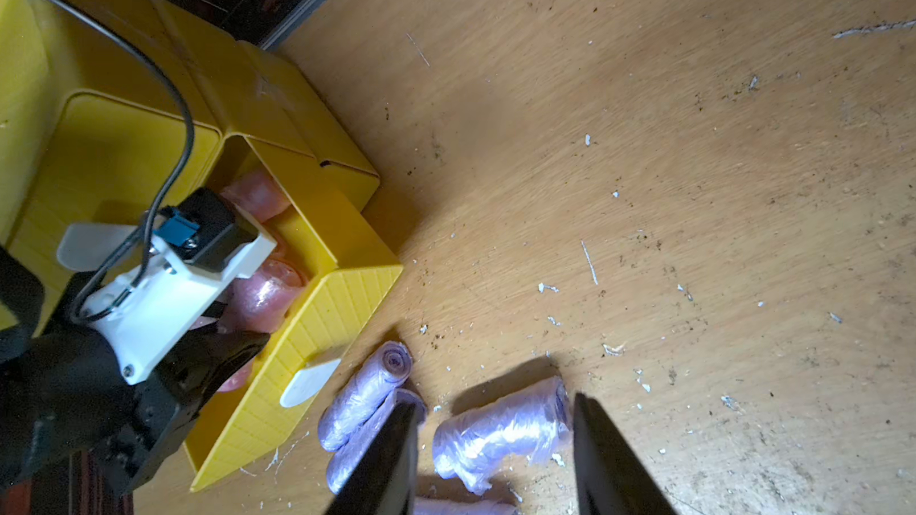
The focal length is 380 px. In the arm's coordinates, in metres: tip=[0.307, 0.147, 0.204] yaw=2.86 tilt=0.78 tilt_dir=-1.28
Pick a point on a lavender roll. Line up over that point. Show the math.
Lavender roll: pixel (385, 371)
Going straight down, the gripper lands at: (622, 329)
Offset right in the image ≈ -0.185 m
Offset up in the image ≈ -0.041 m
Image right, in the arm's axes = (cos(yaw), sin(yaw)) = (cos(2.86), sin(2.86)) = (-0.961, 0.278)
Image up, in the arm's axes = (-sin(yaw), cos(yaw)) = (-0.278, -0.961)
Move = offset right × image right + offset up × image up = -0.185 × (-0.961, 0.278) + (-0.041) × (-0.278, -0.961) = (0.189, -0.012) m
New position = tip + move = (0.307, 0.147) + (0.189, -0.012) = (0.496, 0.135) m
Distance to move = √(0.189² + (-0.012)²) = 0.189 m
Lined up already (within 0.02 m)? 0.189 ≥ 0.02, so no
